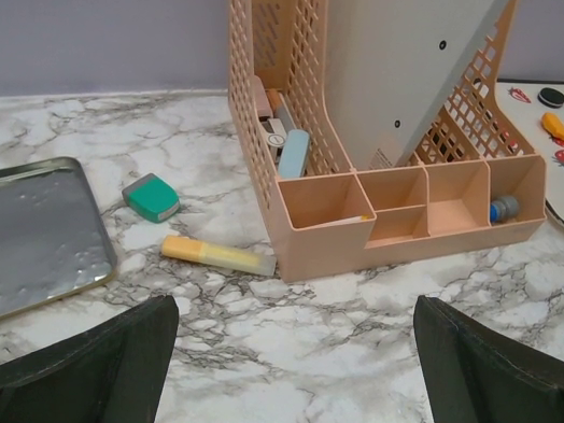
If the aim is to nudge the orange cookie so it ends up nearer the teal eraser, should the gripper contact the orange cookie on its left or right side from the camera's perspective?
right
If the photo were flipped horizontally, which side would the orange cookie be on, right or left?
left
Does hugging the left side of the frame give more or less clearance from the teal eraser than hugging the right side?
less
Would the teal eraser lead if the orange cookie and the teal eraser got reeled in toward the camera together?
yes
